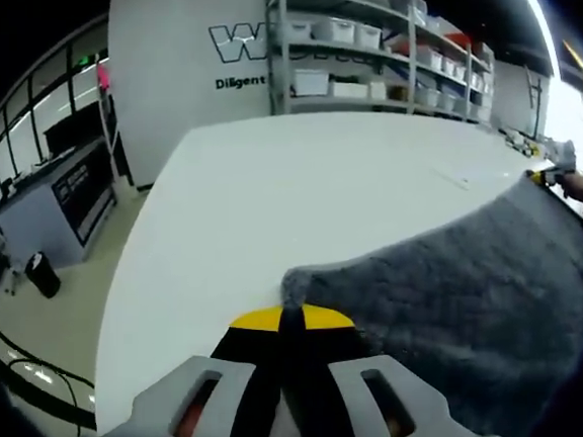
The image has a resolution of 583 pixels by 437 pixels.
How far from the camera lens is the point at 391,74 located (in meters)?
2.248

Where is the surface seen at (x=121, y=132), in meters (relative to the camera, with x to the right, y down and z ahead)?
(-1.762, -0.883, 1.575)

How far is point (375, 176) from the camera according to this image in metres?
0.272

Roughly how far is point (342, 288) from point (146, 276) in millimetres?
151

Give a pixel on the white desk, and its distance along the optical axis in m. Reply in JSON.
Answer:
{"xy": [295, 192], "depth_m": 0.240}

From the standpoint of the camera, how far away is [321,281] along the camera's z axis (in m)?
0.132

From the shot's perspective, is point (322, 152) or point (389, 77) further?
point (389, 77)

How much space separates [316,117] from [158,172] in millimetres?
2097

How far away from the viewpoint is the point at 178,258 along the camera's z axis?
160 mm

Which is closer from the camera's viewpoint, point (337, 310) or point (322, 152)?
point (337, 310)

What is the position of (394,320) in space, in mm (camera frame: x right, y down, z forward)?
(60, 60, 106)

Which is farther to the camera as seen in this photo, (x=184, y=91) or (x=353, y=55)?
(x=353, y=55)

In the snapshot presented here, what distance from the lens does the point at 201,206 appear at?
0.733ft

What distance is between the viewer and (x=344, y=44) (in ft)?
4.486

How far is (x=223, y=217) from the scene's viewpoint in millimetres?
205

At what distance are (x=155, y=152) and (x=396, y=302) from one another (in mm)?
2458

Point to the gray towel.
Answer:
(467, 303)

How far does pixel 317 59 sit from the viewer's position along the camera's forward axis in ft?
6.346

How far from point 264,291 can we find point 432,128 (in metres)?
0.792
